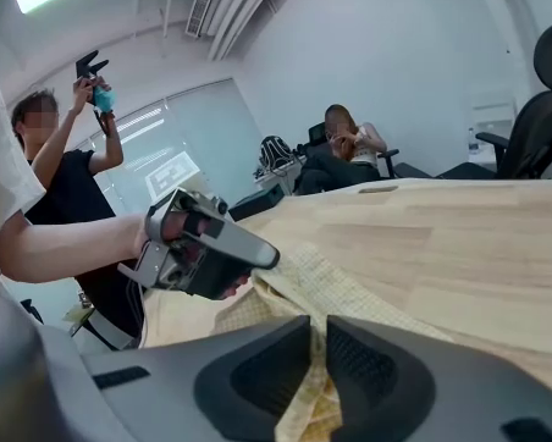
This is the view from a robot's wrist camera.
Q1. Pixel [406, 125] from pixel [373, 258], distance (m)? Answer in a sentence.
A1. The estimated distance from pixel [373, 258] to pixel [406, 125] is 1.683 metres.

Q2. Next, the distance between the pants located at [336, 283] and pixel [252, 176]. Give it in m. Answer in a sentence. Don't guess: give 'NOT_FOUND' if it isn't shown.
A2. A straight line from the pants located at [336, 283] to pixel [252, 176] would be 2.707 metres long.

